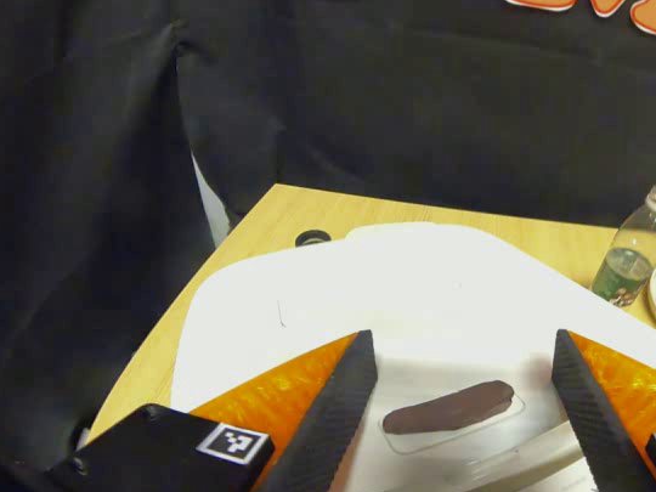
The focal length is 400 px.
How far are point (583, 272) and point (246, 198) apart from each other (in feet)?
2.684

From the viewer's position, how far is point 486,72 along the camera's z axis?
0.511 meters

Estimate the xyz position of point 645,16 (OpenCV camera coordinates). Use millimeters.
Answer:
(427, -372, 317)

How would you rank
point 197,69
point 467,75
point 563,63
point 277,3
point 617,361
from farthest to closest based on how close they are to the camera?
1. point 197,69
2. point 277,3
3. point 467,75
4. point 563,63
5. point 617,361

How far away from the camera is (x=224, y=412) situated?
0.352 ft

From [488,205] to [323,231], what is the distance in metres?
0.326

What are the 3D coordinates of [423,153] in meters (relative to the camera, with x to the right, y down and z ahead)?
(0.171, -0.192, 0.677)

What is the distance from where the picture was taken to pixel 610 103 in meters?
0.445

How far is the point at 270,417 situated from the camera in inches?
4.17

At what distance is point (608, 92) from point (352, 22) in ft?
1.470

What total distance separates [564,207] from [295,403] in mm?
688

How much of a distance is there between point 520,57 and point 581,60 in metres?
0.097

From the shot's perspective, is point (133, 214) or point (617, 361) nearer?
point (617, 361)

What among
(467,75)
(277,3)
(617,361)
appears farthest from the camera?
(277,3)

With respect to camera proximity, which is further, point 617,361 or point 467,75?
point 467,75

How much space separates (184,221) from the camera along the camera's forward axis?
3.188 ft

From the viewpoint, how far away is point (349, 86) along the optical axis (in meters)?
0.648

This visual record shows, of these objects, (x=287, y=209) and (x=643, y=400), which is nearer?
(x=643, y=400)

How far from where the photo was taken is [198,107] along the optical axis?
2.745ft

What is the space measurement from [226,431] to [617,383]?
116 mm

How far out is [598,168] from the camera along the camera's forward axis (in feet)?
1.750

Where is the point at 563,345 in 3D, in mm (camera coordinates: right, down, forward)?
(89, 49, 130)

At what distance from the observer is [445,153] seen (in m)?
0.656
